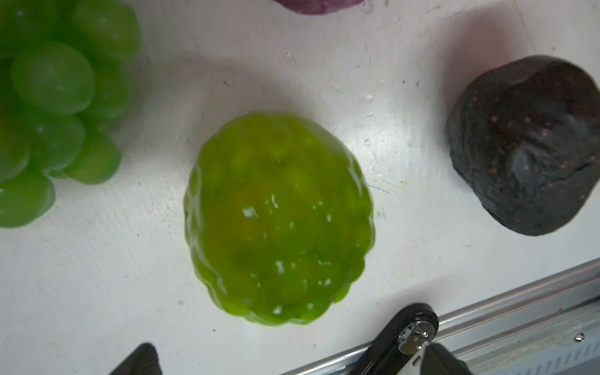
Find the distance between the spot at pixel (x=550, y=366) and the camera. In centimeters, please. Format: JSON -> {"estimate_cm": 31.0}
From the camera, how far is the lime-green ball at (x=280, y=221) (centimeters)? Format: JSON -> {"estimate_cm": 9.5}
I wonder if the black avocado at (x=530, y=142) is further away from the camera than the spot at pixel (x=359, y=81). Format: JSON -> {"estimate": false}
